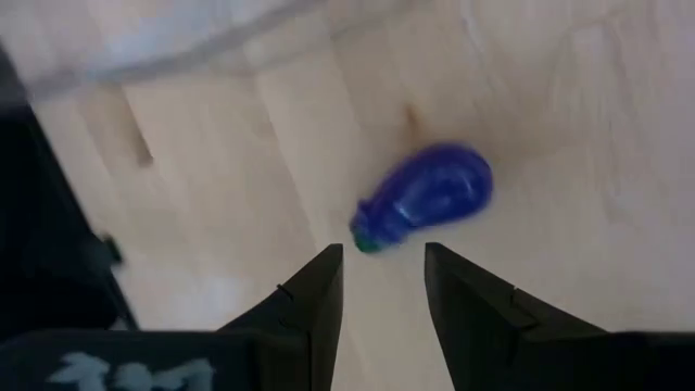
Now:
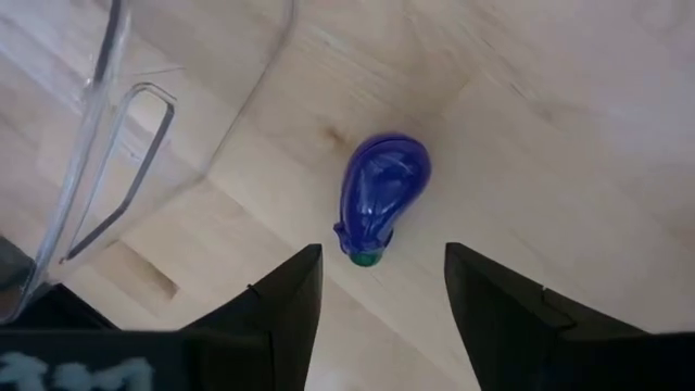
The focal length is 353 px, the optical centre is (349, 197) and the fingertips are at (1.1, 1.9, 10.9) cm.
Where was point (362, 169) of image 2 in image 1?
[426, 170]
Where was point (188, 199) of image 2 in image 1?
[222, 85]
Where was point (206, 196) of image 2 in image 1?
[243, 94]
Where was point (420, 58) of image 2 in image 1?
[541, 97]
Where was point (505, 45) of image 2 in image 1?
[623, 133]
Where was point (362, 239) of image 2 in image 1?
[380, 228]
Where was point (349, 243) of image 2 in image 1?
[365, 224]
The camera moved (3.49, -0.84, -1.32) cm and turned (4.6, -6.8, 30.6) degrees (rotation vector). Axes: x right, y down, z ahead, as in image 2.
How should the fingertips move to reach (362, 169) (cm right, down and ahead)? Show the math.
In image 1: (426, 170)
Lens distortion: small
Without the rotation = (426, 170) rotated by (-4.6, 6.8, -30.6) degrees = (451, 149)
Parallax in x = 451 - 362 = 89 px
Pixels from centre = 451 - 349 = 102 px
Depth = (focal length · move right - pixels from centre · move ahead) / parallax = (353 · 3.49 - 102 · (-1.32)) / 89 = (1231.97 - (-134.64)) / 89 = 1366.61 / 89 = 15.4 cm
Right of the camera = (x - centre x) · depth / focal length = (362 - 349) · 15.4 / 353 = 0.6 cm
Down from the camera = (y - centre y) · depth / focal length = (169 - 197) · 15.4 / 353 = -1.2 cm
From the fingertips = (right, down, depth) - fingertips = (0.6, -1.2, 15.4) - (1.1, 1.9, 10.9) = (-0.5, -3.1, 4.5) cm
If I closed now, would that point be between the fingertips? no
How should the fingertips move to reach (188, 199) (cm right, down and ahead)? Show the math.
In image 1: (222, 85)
Lens distortion: small
Without the rotation = (222, 85) rotated by (-4.6, 6.8, -30.6) degrees = (238, 183)
Parallax in x = 238 - 188 = 50 px
Pixels from centre = 238 - 349 = -111 px
Depth = (focal length · move right - pixels from centre · move ahead) / parallax = (353 · 3.49 - (-111) · (-1.32)) / 50 = (1231.97 - 146.52) / 50 = 1085.45 / 50 = 21.7 cm
Right of the camera = (x - centre x) · depth / focal length = (188 - 349) · 21.7 / 353 = -9.9 cm
Down from the camera = (y - centre y) · depth / focal length = (199 - 197) · 21.7 / 353 = 0.1 cm
From the fingertips = (right, down, depth) - fingertips = (-9.9, 0.1, 21.7) - (1.1, 1.9, 10.9) = (-11.0, -1.8, 10.8) cm
If I closed now, would that point be between the fingertips? no
